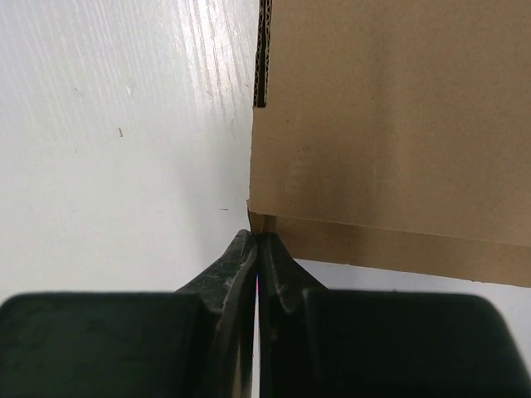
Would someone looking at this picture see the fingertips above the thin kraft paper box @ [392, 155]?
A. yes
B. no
B

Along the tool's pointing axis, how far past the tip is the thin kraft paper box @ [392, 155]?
0.6cm

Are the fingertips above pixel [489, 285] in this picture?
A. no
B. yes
B

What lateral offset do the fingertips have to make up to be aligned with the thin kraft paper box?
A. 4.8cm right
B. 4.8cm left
A

